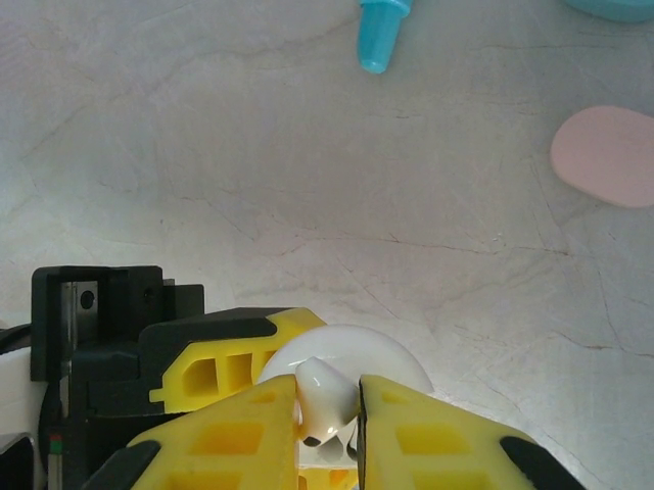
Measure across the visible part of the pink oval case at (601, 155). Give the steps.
Physical size ≈ 4.5 cm
Edges: (601, 106), (601, 199)
Size in the image = 199 - 106 = 93 px
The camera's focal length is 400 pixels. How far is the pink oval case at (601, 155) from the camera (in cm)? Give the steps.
Distance = focal length * physical size / size in the image = 400 * 4.5 / 93 = 19.4 cm
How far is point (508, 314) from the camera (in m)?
0.237
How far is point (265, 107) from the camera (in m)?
0.303
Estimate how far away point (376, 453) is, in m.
0.061
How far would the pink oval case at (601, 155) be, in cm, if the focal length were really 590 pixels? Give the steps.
Distance = focal length * physical size / size in the image = 590 * 4.5 / 93 = 28.5 cm
